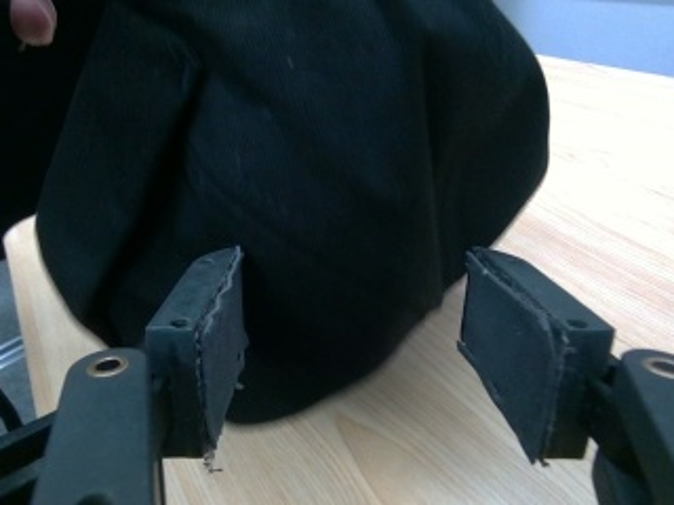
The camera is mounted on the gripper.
The distance between the lens and pixel (643, 91) is 0.439 metres.
Comparing pixel (660, 322) and pixel (57, 236), the smaller distance from the camera belongs to pixel (57, 236).
Along the camera's viewing axis, pixel (626, 59) is 1.184 metres out.
Comparing pixel (64, 331) and pixel (106, 232), the smaller distance from the camera belongs to pixel (106, 232).
The distance between the lens and pixel (365, 257) is 0.123 metres.
Going straight from pixel (57, 236) to pixel (365, 257) covers 0.100 metres.
Between pixel (64, 331) and pixel (106, 232), the distance is 0.203 metres.
Pixel (643, 91) and pixel (626, 59) are 0.930 metres apart.
